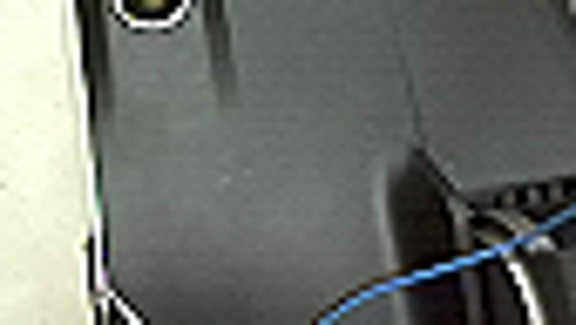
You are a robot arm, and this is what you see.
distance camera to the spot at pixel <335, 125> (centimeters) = 43.5
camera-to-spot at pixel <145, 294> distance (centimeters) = 40.3
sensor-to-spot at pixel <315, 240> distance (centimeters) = 41.6
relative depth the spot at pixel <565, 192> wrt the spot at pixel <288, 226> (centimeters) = 6.8
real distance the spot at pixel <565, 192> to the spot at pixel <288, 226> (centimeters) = 23.3
